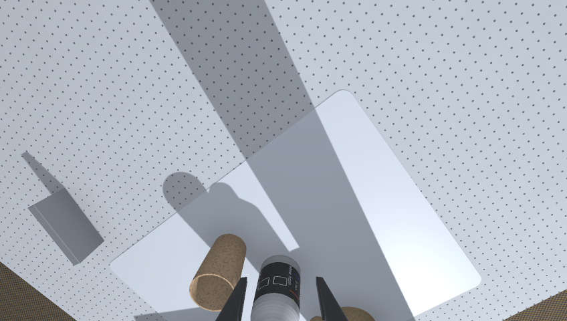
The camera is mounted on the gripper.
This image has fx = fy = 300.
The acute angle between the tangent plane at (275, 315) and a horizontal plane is 58°.
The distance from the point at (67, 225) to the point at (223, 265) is 8.2 inches.
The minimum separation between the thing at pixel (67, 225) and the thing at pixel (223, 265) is 5.9 inches.
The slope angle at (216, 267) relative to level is 88°.
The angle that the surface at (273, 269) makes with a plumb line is 0°.
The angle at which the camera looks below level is 70°.
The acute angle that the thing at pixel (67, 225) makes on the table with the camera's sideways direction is 65°.
